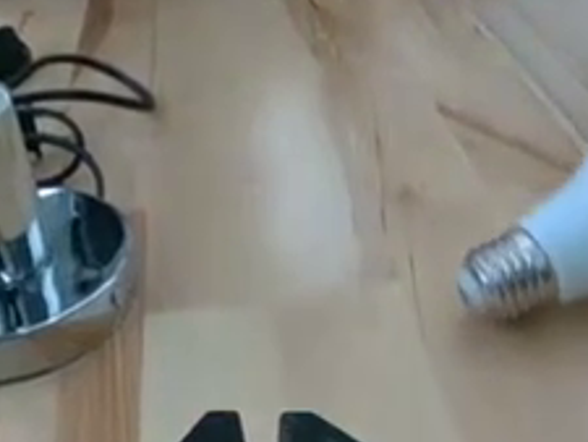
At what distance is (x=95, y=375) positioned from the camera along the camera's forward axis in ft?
0.888

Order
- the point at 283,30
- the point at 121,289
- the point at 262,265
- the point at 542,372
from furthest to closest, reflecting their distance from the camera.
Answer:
the point at 283,30, the point at 262,265, the point at 121,289, the point at 542,372

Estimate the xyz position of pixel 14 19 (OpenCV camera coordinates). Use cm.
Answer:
(-19.3, -13.8, 57.6)

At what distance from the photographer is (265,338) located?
0.282 m

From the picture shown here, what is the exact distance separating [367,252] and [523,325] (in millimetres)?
65

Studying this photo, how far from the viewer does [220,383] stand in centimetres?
26.6

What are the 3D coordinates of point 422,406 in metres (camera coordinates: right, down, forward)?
(0.037, 0.055, 0.254)

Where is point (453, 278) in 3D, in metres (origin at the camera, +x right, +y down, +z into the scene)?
(0.055, 0.021, 0.306)

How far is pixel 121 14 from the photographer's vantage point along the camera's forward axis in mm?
567

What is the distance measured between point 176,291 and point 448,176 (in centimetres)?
12.7

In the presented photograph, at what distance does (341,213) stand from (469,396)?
109 millimetres

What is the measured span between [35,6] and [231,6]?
14.6cm

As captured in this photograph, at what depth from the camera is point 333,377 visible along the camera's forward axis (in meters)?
0.265

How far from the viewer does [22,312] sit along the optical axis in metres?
0.273

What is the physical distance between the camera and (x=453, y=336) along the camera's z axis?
280 millimetres

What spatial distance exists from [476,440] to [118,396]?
4.28 inches

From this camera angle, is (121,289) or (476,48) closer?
(121,289)

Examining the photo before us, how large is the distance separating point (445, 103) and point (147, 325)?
201 millimetres

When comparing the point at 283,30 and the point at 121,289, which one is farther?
the point at 283,30

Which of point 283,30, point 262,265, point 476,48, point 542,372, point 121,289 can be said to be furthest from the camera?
point 283,30

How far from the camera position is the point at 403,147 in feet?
1.271

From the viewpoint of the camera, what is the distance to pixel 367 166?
37.6 centimetres
